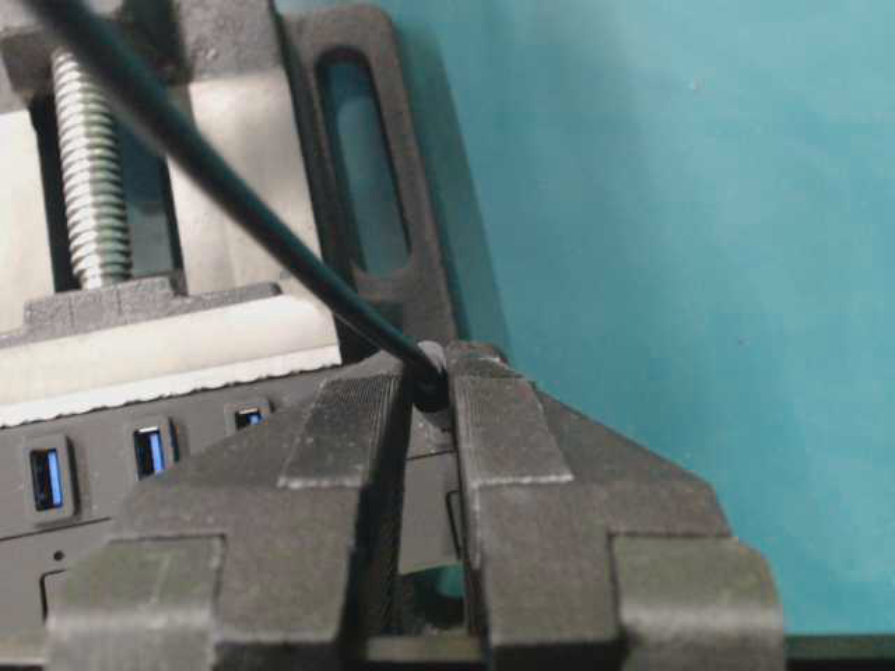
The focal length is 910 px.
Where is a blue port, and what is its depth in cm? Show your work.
Location: (45, 460)
Edges: (44, 451), (50, 509)
Apparent size = sqrt((50 - 44)^2 + (509 - 451)^2) = 58 px
Physical size: about 1.2 cm
Distance from the camera = focal length * physical size / apparent size = 910 * 1.2 / 58 = 18.8 cm
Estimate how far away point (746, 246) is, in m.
0.269
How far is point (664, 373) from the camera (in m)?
0.261
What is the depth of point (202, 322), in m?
0.201
